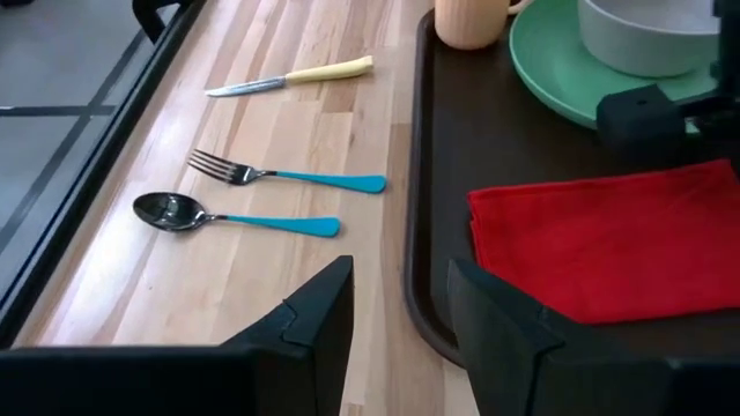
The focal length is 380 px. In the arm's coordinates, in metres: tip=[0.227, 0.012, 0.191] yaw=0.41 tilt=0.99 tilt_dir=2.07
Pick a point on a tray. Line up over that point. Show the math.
Tray: at (431, 208)
Where the gripper would land: (424, 399)
Gap right in the image ≈ 0.019 m
Gap up in the image ≈ 0.154 m
Image right, in the arm's axes = (cos(yaw), sin(yaw)) = (cos(0.41), sin(0.41)) = (0.917, 0.399)
Image up, in the arm's axes = (-sin(yaw), cos(yaw)) = (-0.399, 0.917)
Move = gap right × image right + gap up × image up = 0.019 × (0.917, 0.399) + 0.154 × (-0.399, 0.917) = (-0.044, 0.149) m
Goal = tip + move = (0.227, 0.012) + (-0.044, 0.149) = (0.183, 0.161) m
Length of the move = √((-0.044)² + 0.149²) = 0.155 m
Lined up before the move (within 0.02 m)? 0.155 ≥ 0.02, so no
